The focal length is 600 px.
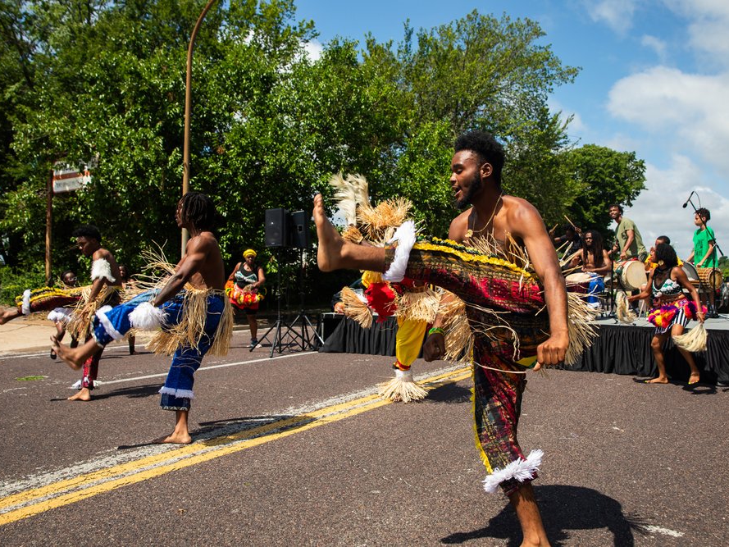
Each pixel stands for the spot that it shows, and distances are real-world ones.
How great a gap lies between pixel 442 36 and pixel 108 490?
2883cm

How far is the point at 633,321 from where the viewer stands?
9807mm

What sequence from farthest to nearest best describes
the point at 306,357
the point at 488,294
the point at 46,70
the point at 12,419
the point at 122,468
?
the point at 46,70 → the point at 306,357 → the point at 12,419 → the point at 122,468 → the point at 488,294

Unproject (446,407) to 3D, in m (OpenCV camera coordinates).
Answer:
(0.83, 1.35, 5.98)

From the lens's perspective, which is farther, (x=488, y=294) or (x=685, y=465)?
(x=685, y=465)

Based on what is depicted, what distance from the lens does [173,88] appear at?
16.7 m

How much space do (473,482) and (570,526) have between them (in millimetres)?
758

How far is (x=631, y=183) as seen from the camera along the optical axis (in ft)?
183

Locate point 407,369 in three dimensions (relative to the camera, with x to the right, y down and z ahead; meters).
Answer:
(0.46, 1.02, 6.31)

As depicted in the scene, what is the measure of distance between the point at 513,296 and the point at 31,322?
16.4m

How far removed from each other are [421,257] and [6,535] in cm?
245

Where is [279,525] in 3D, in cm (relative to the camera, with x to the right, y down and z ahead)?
(-44, 130, 309)

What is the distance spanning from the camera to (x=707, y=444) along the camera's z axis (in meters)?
4.74

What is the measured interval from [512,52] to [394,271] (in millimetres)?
29857

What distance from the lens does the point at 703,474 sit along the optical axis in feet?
13.1

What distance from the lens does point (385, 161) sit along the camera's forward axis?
22724 mm

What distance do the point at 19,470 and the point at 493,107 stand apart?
27.7 metres

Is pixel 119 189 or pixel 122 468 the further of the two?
pixel 119 189

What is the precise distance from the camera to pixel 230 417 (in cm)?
556

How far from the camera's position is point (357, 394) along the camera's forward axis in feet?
21.6

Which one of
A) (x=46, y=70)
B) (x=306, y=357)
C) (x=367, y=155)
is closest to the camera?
(x=306, y=357)

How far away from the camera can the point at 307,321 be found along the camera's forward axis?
11051mm

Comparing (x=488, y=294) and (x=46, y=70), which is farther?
(x=46, y=70)
